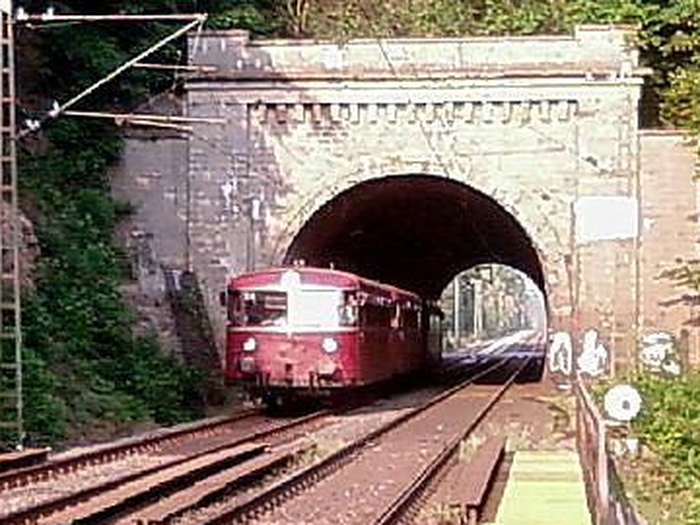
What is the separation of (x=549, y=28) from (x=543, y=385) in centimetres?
825

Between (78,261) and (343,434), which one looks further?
(78,261)

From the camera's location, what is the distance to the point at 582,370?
100 feet

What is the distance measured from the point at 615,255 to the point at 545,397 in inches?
128

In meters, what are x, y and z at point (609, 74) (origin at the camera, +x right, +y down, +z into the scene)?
(5.18, -3.74, 33.19)

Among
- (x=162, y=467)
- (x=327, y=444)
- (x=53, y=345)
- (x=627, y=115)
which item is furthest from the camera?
(x=627, y=115)

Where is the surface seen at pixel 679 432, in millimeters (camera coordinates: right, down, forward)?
(4733, 2443, 23725)

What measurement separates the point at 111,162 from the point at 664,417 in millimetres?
13983

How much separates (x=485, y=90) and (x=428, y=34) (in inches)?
242

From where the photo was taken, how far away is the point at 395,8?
4167cm

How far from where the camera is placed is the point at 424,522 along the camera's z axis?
1510 cm

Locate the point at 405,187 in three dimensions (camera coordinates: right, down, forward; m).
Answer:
(1.25, -1.68, 37.32)

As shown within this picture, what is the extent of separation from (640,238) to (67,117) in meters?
11.8

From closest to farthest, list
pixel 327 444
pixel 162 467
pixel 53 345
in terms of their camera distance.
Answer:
pixel 162 467, pixel 327 444, pixel 53 345

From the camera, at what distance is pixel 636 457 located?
70.3ft

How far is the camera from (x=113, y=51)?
3436 cm

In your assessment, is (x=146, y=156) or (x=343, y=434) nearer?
(x=343, y=434)

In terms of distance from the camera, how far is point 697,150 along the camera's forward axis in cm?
3299

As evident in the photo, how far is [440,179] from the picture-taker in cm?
3488

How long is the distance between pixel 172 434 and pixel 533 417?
7.45 m

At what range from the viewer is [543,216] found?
34.0 m

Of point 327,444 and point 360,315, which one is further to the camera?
point 360,315

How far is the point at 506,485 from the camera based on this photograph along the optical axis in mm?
18297
